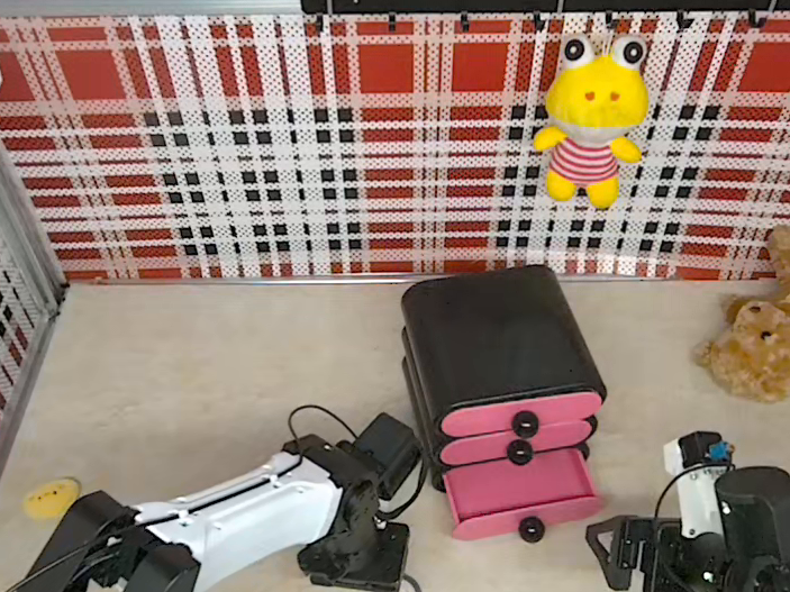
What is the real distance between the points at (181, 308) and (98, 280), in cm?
16.2
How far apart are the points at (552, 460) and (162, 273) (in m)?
0.662
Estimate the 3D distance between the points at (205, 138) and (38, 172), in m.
0.243
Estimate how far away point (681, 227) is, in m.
1.228
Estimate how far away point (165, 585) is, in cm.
47.4
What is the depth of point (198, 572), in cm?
49.6
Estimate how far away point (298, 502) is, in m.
0.615
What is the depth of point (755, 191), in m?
1.171
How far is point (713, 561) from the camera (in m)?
0.690
